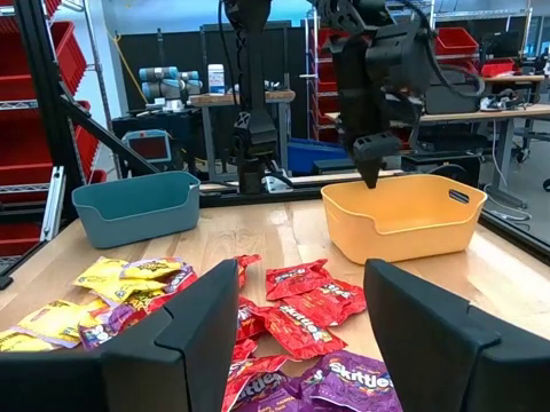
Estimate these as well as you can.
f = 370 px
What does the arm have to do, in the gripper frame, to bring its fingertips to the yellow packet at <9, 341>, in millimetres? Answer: Shift 261 mm left, 190 mm down and 191 mm forward.
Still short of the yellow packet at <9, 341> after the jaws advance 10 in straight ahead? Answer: No.
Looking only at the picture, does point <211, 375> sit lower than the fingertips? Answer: Yes.
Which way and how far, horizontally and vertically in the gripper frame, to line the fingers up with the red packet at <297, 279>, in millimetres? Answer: The sideways and vertical offset from the gripper's axis to the red packet at <297, 279> is 23 mm right and 179 mm down.
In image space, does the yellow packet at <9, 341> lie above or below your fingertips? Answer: The yellow packet at <9, 341> appears below the fingertips in the photo.
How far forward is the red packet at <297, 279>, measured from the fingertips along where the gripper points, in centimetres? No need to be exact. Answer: About 29 cm.
